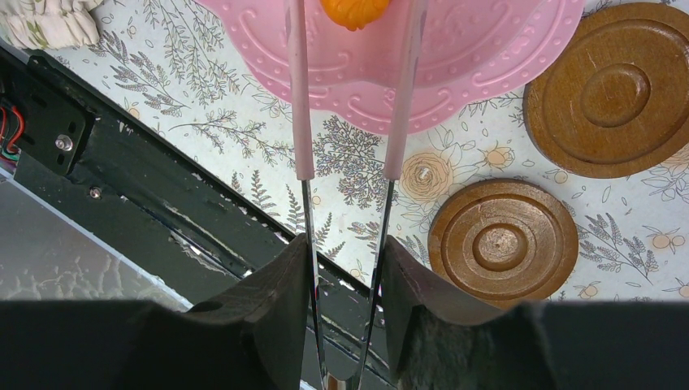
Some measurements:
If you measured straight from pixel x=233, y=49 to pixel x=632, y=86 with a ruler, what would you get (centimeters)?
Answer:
about 28.0 centimeters
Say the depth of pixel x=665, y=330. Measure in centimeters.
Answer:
about 3.2 centimeters
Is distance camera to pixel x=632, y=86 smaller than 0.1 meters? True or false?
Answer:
false
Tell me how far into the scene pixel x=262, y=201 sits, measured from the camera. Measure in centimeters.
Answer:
about 30.3 centimeters
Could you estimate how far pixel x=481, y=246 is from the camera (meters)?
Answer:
about 0.276 meters
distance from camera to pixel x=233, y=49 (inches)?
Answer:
about 10.6 inches
